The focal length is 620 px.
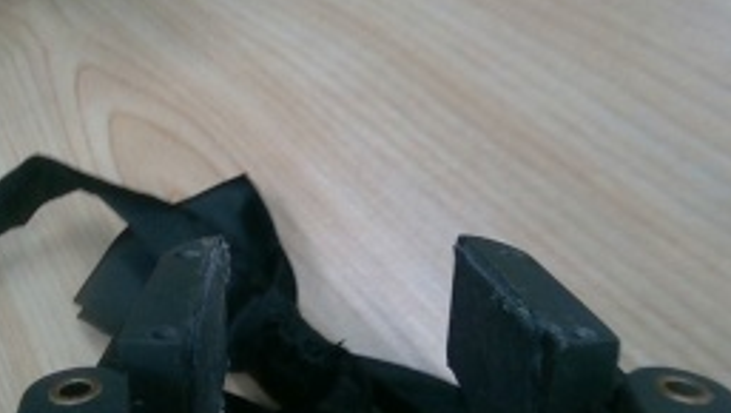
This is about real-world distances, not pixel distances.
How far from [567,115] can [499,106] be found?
17 mm

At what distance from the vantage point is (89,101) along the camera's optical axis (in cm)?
17.9

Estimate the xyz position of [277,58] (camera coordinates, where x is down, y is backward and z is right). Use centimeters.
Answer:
(-4.4, -18.6, -2.7)

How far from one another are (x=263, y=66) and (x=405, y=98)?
0.145ft

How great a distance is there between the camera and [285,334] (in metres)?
0.10

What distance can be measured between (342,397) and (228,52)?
0.13 m

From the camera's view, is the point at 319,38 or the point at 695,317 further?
the point at 319,38

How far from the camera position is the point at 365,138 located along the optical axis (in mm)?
162

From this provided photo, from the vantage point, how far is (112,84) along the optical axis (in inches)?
7.21

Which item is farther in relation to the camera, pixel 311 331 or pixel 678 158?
pixel 678 158

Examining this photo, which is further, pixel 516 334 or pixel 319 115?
pixel 319 115

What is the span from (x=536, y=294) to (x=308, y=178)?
0.277ft

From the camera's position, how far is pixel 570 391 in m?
0.07

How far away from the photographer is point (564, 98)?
0.17 meters

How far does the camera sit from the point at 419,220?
0.14 metres

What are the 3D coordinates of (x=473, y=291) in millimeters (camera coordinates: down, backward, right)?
(12, -90, 15)

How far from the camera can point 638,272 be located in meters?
0.13

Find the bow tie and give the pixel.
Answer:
[300,357]
